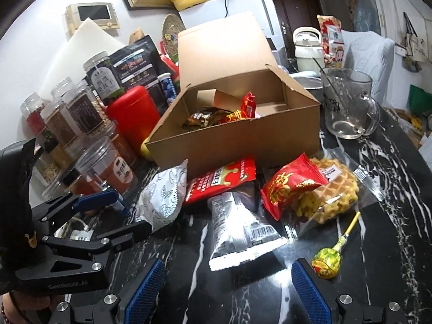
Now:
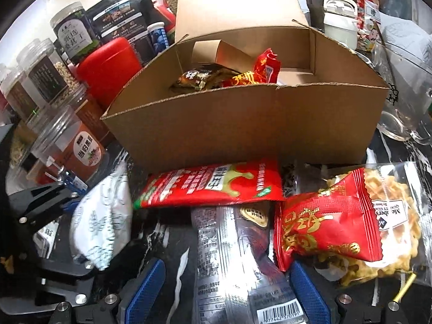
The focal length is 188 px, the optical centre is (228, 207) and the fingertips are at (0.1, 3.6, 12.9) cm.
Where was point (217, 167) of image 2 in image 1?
[216, 171]
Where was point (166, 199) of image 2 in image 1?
[189, 198]
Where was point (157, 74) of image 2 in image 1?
[172, 118]
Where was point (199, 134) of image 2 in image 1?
[205, 154]
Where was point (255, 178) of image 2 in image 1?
[239, 170]
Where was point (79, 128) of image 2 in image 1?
[116, 154]
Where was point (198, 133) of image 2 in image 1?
[205, 153]
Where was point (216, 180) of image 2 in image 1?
[216, 179]
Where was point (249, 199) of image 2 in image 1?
[236, 184]
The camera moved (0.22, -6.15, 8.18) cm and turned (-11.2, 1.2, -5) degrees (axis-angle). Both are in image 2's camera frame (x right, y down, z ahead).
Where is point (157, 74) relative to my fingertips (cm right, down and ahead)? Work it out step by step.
Match in image 1: (172, 118)
Lens distortion: too large to triangulate
Estimated depth ≈ 18.0 cm
Right of the camera ≈ -8.9 cm
Down from the camera ≈ -16.6 cm
From the fingertips = (right, down, depth) − fingertips = (-8.9, -16.6, 18.0) − (0.1, 3.6, 12.9) = (-9.0, -20.2, 5.1) cm
Between the fingers? no
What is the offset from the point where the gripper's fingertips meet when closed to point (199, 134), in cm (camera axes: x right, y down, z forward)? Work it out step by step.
Match in image 1: (205, 154)
Lens distortion: small
Without the rotation = (205, 154) rotated by (11.2, -1.2, 5) degrees = (206, 109)
Shift in y = 109 − 134 = -25 px
Pixels from centre = 109 − 207 = -98 px
Depth = (focal length × move down − pixels from centre × move ahead) ÷ shift = (188 × (-6.15) − (-98) × 8.18) ÷ (-25) = (-1156.2 − (-801.64)) ÷ (-25) = -354.56 ÷ (-25) = 14.2 cm
Right of the camera ≈ -2.3 cm
Down from the camera ≈ -5.9 cm
From the fingertips = (right, down, depth) − fingertips = (-2.3, -5.9, 14.2) − (0.1, 3.6, 12.9) = (-2.4, -9.5, 1.3) cm
Between the fingers? no
